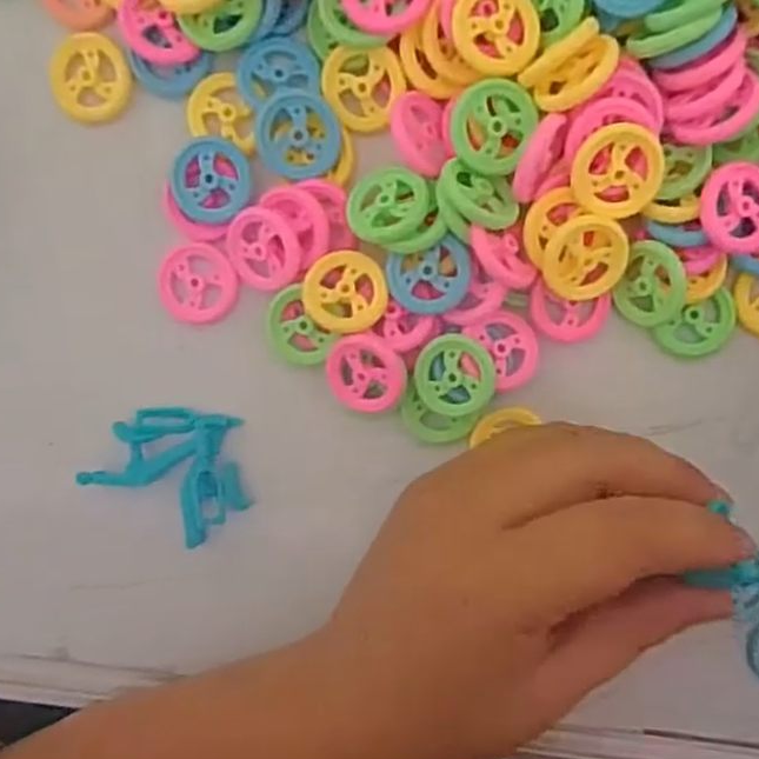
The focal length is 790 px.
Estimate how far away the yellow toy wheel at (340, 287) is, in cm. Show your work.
Endpoints: (302, 292), (388, 292)
True size ≈ 3.1 cm
Size in pixels = 388 - 302 = 86 px
Distance = focal length × true size / size in pixels = 790 × 3.1 / 86 = 28.5 cm
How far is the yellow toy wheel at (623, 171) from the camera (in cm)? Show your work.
Endpoints: (617, 123), (617, 220)
True size ≈ 3.2 cm
Size in pixels = 220 - 123 = 97 px
Distance = focal length × true size / size in pixels = 790 × 3.2 / 97 = 26.1 cm
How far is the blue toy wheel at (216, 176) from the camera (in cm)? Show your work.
Endpoints: (210, 137), (210, 226)
True size ≈ 3.2 cm
Size in pixels = 226 - 137 = 89 px
Distance = focal length × true size / size in pixels = 790 × 3.2 / 89 = 28.4 cm
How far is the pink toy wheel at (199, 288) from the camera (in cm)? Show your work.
Endpoints: (198, 242), (198, 324)
True size ≈ 3.1 cm
Size in pixels = 324 - 242 = 82 px
Distance = focal length × true size / size in pixels = 790 × 3.1 / 82 = 29.9 cm
